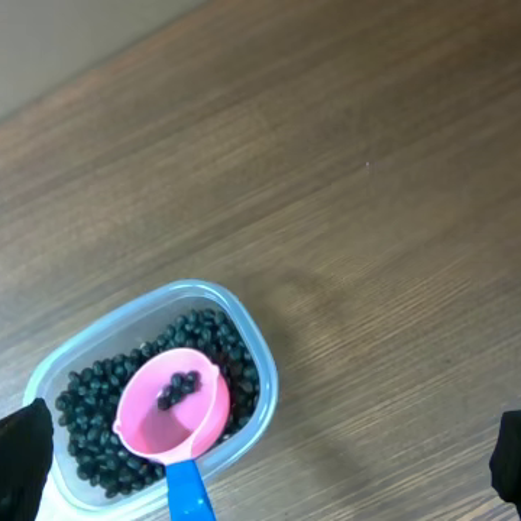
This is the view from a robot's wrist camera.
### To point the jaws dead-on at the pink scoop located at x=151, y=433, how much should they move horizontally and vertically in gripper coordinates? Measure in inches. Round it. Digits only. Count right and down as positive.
-3, 7

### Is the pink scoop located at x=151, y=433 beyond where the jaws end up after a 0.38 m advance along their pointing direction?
Nope.

